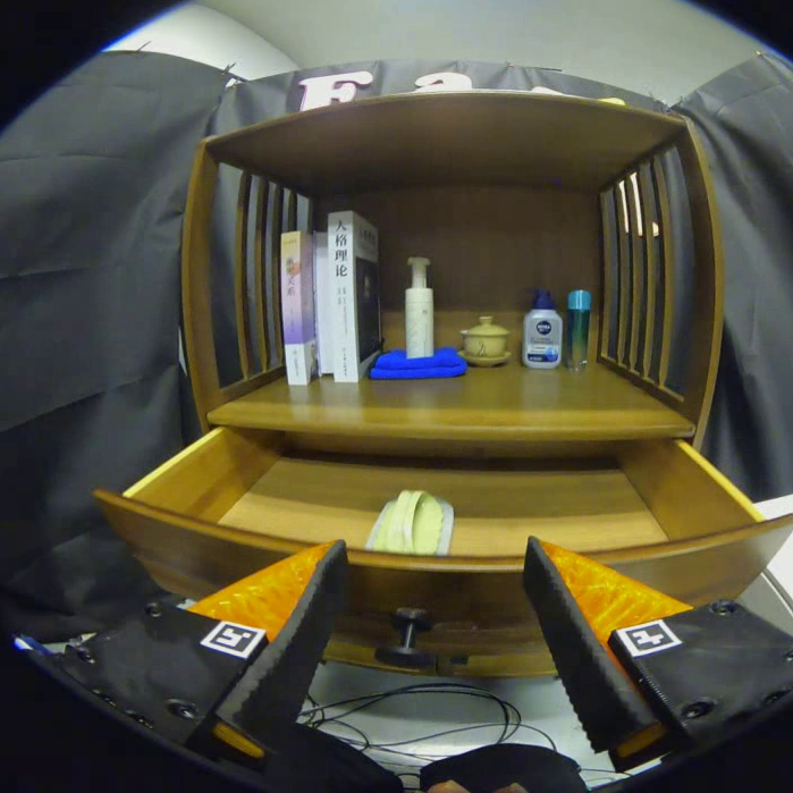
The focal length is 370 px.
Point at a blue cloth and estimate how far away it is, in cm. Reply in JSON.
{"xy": [441, 365], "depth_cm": 52.1}
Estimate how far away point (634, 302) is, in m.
0.468
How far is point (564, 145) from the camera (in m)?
0.352
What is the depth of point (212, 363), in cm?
37.5
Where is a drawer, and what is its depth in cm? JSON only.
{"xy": [255, 496], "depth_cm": 39.8}
